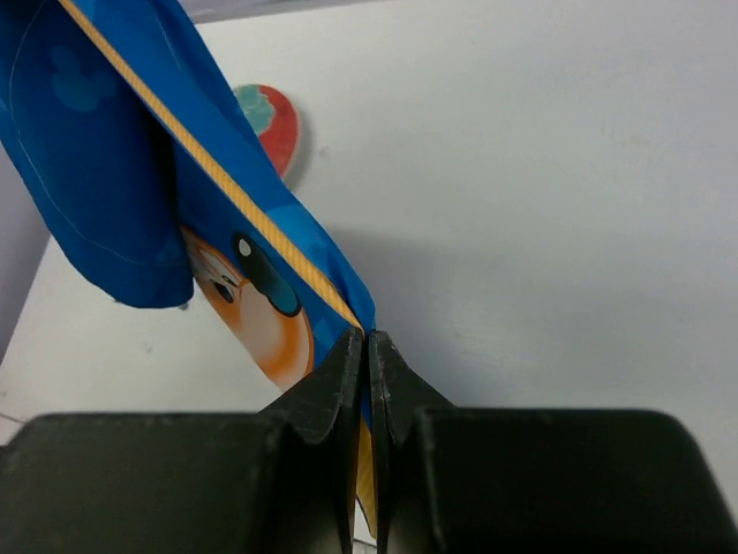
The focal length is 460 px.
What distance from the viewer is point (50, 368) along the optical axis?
66.4cm

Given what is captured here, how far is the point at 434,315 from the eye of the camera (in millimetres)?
494

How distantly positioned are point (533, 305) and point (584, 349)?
6.3cm

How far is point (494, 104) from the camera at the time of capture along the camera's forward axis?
54.4cm

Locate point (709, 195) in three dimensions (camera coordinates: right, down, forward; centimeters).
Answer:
(33.6, -7.7, 43.7)

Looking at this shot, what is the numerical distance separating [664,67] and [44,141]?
57.6 cm

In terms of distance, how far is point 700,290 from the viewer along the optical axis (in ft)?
1.366

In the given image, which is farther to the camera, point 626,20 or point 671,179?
point 626,20

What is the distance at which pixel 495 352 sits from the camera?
0.461 m

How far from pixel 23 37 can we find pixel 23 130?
0.042 metres

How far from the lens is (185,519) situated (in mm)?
32

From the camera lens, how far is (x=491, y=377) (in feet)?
1.492

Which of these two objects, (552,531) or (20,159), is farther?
(20,159)

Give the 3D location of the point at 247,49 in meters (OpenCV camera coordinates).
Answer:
(-0.188, -0.362, 0.722)

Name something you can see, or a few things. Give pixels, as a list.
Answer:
- placemat (151,173)

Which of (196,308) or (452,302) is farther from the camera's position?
(196,308)

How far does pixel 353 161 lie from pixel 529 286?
0.272 m

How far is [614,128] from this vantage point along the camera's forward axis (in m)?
0.488
